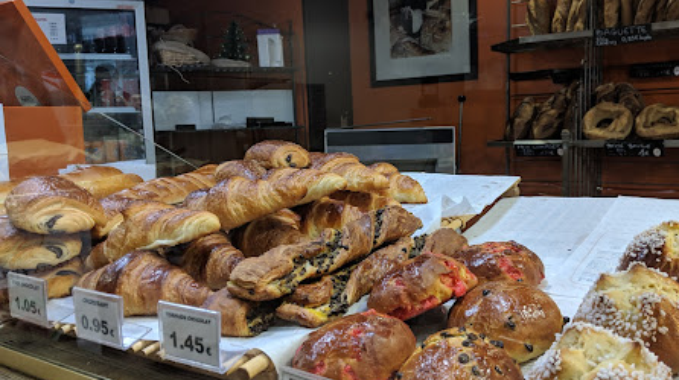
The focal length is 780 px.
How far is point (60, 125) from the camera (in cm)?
101.4
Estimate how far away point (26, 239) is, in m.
0.828
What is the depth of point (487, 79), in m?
1.089
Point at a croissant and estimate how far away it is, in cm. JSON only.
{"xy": [145, 283], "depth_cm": 77.8}
